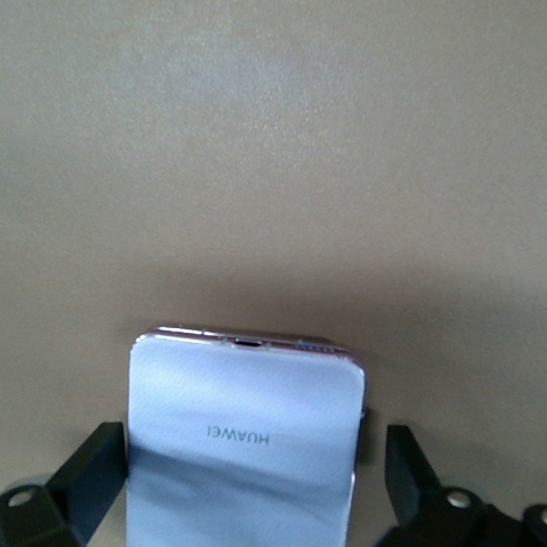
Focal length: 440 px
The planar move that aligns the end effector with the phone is 0 cm to the left and 2 cm up.
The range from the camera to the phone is 13 cm.
